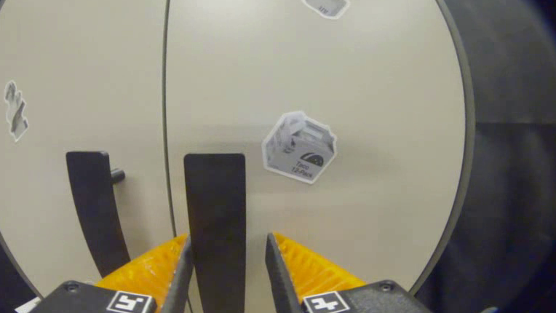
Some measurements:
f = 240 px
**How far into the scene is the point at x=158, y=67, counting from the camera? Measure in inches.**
The camera is 5.0 in from the point at x=158, y=67.

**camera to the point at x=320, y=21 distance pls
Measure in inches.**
5.5 in.

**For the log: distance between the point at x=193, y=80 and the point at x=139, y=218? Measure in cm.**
I get 11.5 cm.

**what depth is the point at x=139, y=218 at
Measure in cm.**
That's 13.9 cm.

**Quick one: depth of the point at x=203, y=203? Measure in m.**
Close to 0.113 m.

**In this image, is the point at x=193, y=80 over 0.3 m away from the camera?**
no

